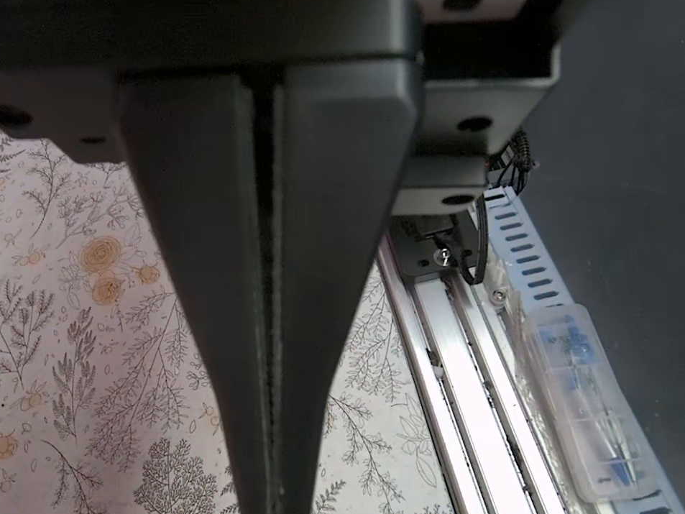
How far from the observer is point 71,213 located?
0.46m

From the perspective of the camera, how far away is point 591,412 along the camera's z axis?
33.2cm

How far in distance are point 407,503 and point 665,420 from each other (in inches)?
7.23

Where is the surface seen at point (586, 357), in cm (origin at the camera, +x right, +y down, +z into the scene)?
(16.5, 6.8, 35.0)

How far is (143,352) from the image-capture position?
0.37 m

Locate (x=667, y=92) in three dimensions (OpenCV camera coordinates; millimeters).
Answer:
(296, -136, 521)

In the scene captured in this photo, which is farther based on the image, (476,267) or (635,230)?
(635,230)

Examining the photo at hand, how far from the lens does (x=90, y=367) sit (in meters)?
0.36

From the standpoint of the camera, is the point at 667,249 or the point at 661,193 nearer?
the point at 667,249

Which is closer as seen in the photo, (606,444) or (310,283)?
(310,283)

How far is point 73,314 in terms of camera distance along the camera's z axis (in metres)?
0.39

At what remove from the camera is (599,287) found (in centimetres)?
40.4

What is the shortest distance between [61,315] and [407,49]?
41.3 cm

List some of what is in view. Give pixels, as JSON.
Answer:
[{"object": "clear case", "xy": [580, 404]}]

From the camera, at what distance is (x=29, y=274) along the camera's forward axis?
1.363ft

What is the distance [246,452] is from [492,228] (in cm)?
38.8

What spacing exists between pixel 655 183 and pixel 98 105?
48.7cm

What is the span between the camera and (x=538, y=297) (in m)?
0.40
